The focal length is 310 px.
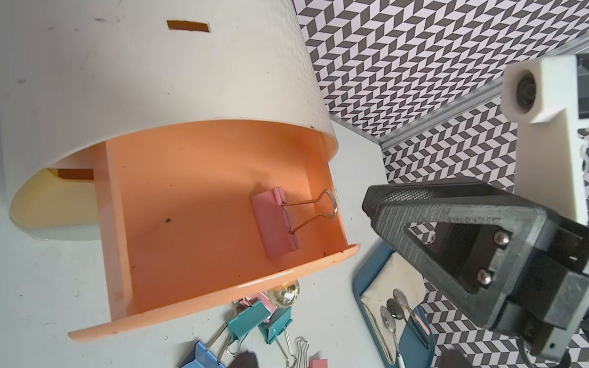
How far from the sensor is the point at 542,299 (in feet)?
0.455

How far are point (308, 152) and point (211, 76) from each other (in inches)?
6.38

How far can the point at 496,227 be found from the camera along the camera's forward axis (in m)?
0.152

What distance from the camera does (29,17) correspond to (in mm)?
194

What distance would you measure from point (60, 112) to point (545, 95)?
254 millimetres

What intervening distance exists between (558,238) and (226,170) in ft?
0.738

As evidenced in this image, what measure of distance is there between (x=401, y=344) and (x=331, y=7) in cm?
65.9

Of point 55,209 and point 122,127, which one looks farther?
point 55,209

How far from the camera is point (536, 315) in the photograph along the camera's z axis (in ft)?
0.460

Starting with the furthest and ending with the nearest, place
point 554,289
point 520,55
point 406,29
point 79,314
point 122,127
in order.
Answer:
point 520,55 > point 406,29 > point 79,314 > point 122,127 > point 554,289

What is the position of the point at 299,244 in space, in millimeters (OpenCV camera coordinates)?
(7, 53, 291)

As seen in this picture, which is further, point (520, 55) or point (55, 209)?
point (520, 55)

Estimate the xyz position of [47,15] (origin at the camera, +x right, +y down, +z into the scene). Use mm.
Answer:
(-134, -87, 189)

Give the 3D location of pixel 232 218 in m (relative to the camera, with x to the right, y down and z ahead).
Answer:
(-0.046, 0.026, 0.255)

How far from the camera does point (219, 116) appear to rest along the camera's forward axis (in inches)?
7.22

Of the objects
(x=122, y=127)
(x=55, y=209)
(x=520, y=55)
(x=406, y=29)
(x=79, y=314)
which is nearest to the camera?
(x=122, y=127)

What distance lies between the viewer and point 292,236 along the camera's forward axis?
28.3 centimetres

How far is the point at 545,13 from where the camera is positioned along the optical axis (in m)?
0.561

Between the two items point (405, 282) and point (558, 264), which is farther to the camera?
point (405, 282)

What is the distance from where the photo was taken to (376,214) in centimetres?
16.6

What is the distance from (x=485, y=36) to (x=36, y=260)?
30.86 inches

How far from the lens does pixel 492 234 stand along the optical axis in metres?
0.153

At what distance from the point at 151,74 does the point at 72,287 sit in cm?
24.4
